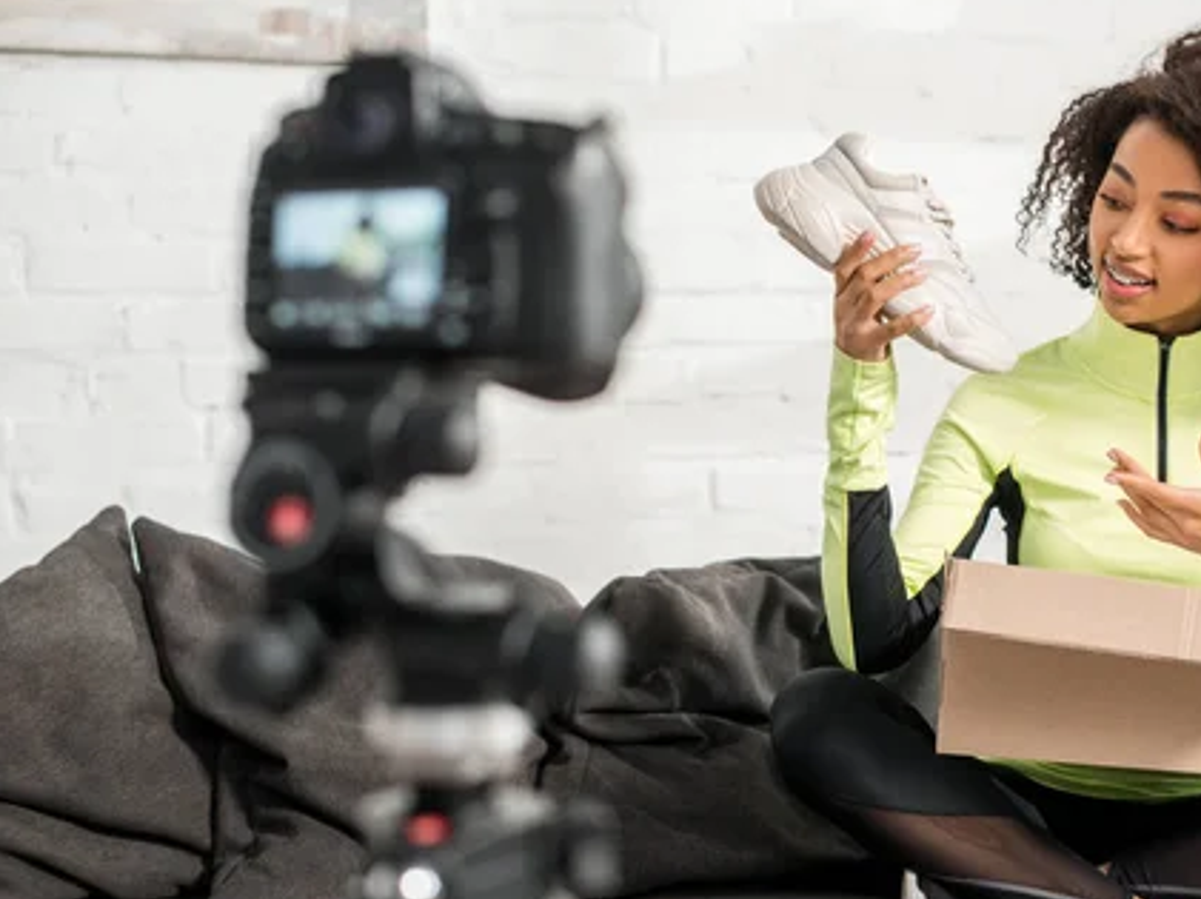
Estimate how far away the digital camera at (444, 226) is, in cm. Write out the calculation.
Edges: (247, 265), (641, 268)
True size: about 16.0 cm
Apparent size = sqrt((641 - 247)^2 + (268 - 265)^2) = 394 px
Focal length: about 1930 px
Distance from the camera = focal length * true size / apparent size = 1930 * 16.0 / 394 = 78.4 cm
